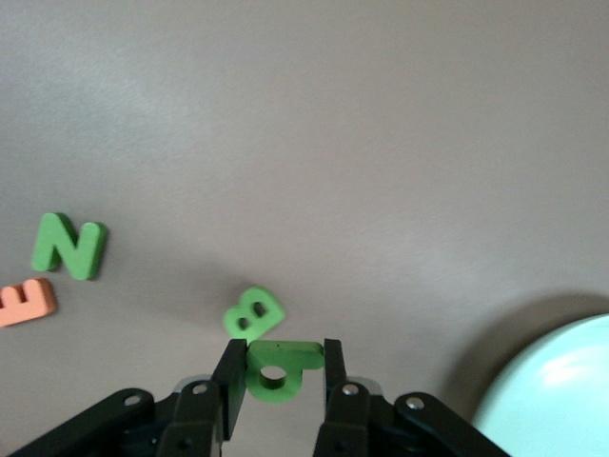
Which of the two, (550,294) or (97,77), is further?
(550,294)

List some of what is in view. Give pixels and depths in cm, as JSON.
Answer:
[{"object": "green plate", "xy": [557, 386], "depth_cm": 23.4}]

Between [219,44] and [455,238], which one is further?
[455,238]

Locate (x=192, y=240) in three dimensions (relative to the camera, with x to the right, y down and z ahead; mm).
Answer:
(-65, 4, 208)

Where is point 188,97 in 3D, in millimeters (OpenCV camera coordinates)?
(-66, -75, 203)

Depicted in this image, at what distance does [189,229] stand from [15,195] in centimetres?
9.3

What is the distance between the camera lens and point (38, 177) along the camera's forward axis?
0.645 ft

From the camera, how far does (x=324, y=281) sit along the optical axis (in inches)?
8.59

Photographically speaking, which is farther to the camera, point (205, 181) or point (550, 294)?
point (550, 294)

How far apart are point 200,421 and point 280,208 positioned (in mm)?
134

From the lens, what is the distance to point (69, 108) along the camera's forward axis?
0.196 metres

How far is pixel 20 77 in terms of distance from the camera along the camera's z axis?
0.193 meters

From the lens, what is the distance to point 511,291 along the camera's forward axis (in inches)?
9.15

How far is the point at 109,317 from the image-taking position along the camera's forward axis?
205 millimetres

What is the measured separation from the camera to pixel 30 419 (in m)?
0.204

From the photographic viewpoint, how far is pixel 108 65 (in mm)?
197

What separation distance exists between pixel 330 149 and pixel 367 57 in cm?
5.7

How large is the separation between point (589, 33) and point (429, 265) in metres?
0.175
